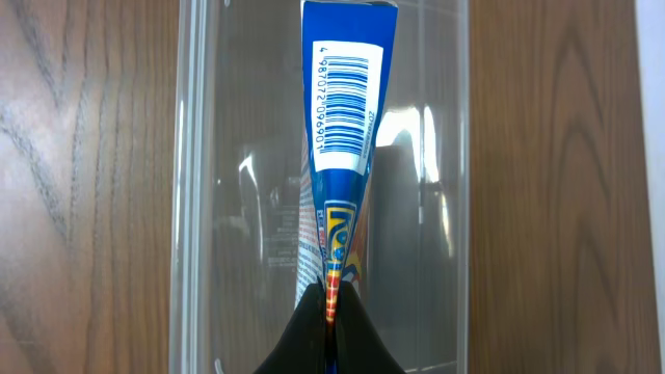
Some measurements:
(1) I need to know if the point at (135, 278) is closer than 40 cm to the camera.
Solution: Yes.
(2) How far off is the point at (273, 77) from whoever took this picture?
Solution: 23.5 cm.
(3) I want to know how far the point at (231, 87) is from the camera.
Solution: 22.6 cm.
(4) Please report the distance between the lens and the point at (608, 351).
Solution: 33.5 cm.
(5) Which of these is closer to the viewer: the point at (175, 62) or the point at (629, 185)?
Solution: The point at (175, 62).
